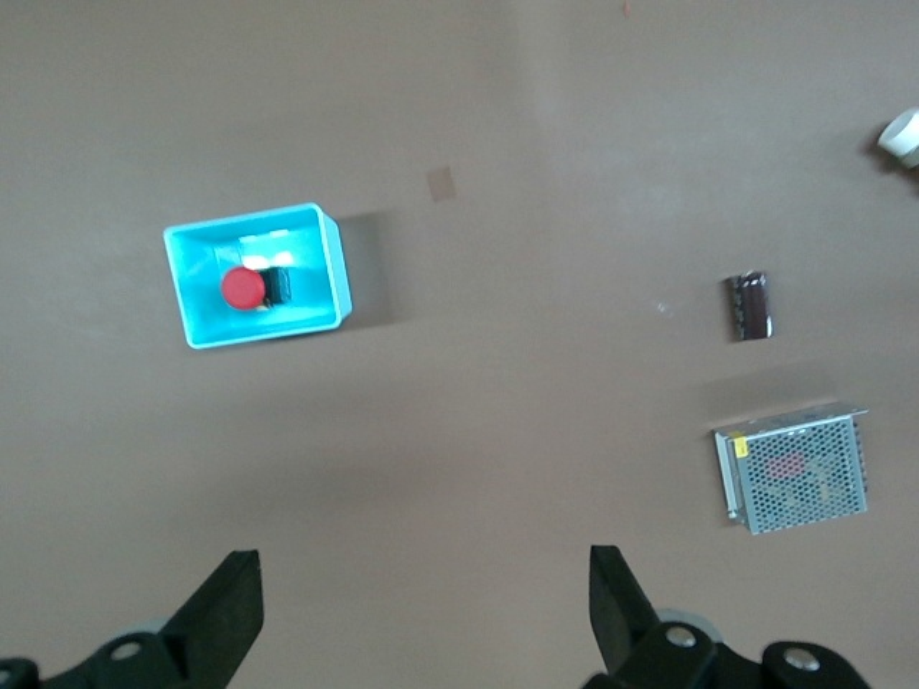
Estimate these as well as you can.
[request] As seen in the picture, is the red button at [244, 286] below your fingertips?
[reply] No
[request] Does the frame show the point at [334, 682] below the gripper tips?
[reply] Yes
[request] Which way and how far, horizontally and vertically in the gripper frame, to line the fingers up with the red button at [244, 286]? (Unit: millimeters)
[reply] Left 182 mm, then up 90 mm
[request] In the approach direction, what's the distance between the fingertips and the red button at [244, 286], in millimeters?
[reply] 331 mm
